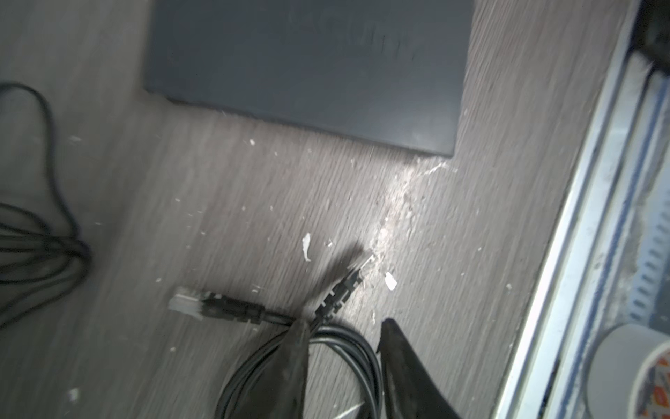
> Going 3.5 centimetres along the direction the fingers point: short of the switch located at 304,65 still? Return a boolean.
True
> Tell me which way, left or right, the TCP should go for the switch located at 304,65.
Left.
